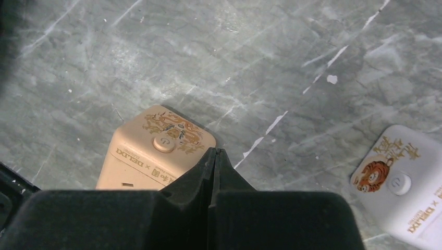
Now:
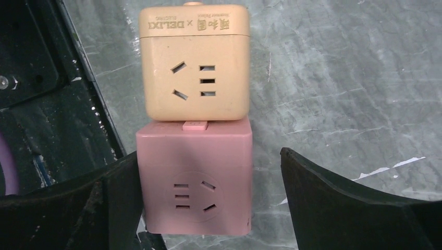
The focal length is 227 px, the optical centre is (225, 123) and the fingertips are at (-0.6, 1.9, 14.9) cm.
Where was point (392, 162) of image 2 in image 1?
[262, 130]
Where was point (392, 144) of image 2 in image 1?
[251, 115]
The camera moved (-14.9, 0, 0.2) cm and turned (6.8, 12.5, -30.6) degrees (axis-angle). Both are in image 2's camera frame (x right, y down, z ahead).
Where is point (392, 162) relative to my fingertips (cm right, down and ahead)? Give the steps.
In image 1: (262, 130)
Lens distortion: small
Without the rotation = (262, 130) rotated by (-6.8, -12.5, 30.6) degrees = (199, 161)
Disparity in x = 199 - 392 = -193 px
Pixels from centre = 199 - 225 = -26 px
Depth = (focal length * move right - pixels from centre * move ahead) / disparity = (227 * (-14.9) - (-26) * 0.2) / (-193) = (-3382.3 - (-5.2)) / (-193) = -3377.1 / (-193) = 17.5 cm
Right of the camera: about 13.1 cm
Down from the camera: about 3.0 cm
From the fingertips = (right, down, depth) - fingertips = (13.1, 3.0, 17.5) - (-0.6, 1.9, 14.9) = (13.7, 1.1, 2.6) cm
Between the fingers? no
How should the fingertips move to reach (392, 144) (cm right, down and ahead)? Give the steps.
In image 1: (251, 115)
Lens distortion: small
Without the rotation = (251, 115) rotated by (-6.8, -12.5, 30.6) degrees = (197, 142)
Disparity in x = 197 - 392 = -195 px
Pixels from centre = 197 - 225 = -28 px
Depth = (focal length * move right - pixels from centre * move ahead) / disparity = (227 * (-14.9) - (-28) * 0.2) / (-195) = (-3382.3 - (-5.6)) / (-195) = -3376.7 / (-195) = 17.3 cm
Right of the camera: about 13.0 cm
Down from the camera: about 1.6 cm
From the fingertips = (right, down, depth) - fingertips = (13.0, 1.6, 17.3) - (-0.6, 1.9, 14.9) = (13.6, -0.3, 2.4) cm
Between the fingers? no
